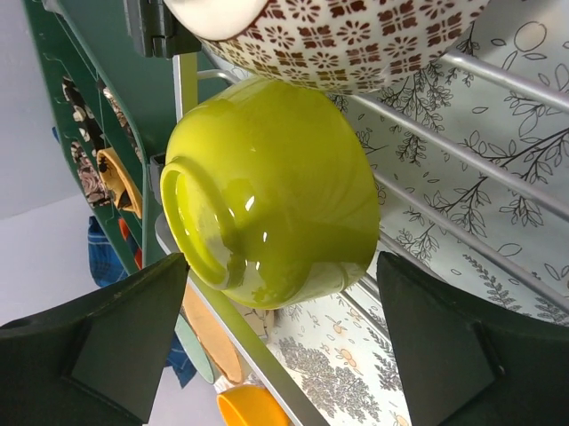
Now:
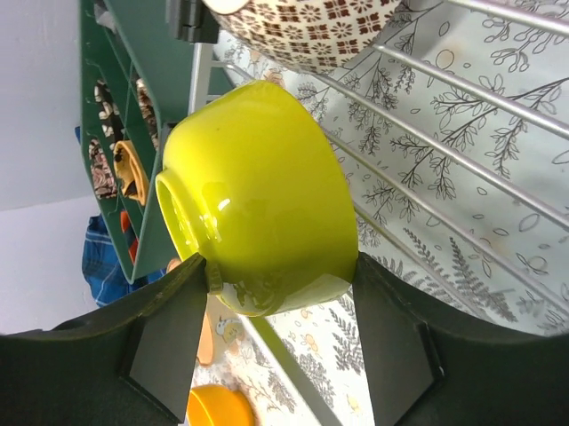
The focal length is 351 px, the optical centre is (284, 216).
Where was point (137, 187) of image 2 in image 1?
[130, 198]
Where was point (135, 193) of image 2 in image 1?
[129, 205]
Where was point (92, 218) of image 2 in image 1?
[91, 219]
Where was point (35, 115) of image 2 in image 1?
[3, 122]
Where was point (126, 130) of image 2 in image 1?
[106, 136]
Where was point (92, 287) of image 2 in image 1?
hidden
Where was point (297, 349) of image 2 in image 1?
[332, 361]
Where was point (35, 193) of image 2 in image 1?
[26, 199]
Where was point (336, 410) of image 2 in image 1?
[382, 424]
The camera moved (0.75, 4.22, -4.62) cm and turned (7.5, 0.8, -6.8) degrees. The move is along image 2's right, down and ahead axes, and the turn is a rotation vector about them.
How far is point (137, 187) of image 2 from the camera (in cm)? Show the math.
Match in image 1: (130, 198)
Lens distortion: small
With the camera's turn undone = (130, 198) rotated by (-7.5, -0.8, 6.8) degrees = (125, 225)
Shift in y = 225 − 187 = 38 px
Pixels from centre = 225 − 216 = 9 px
Depth = (focal length × move down − pixels from centre × move ahead) / shift = (351 × 4.22 − 9 × (-4.62)) / 38 = (1481.22 − (-41.58)) / 38 = 1522.8 / 38 = 40.1 cm
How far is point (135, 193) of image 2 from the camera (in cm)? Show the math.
Match in image 1: (129, 205)
Lens distortion: small
With the camera's turn undone = (129, 205) rotated by (-7.5, -0.8, 6.8) degrees = (123, 232)
Shift in y = 232 − 193 = 39 px
Pixels from centre = 232 − 216 = 16 px
Depth = (focal length × move down − pixels from centre × move ahead) / shift = (351 × 4.22 − 16 × (-4.62)) / 39 = (1481.22 − (-73.92)) / 39 = 1555.14 / 39 = 39.9 cm
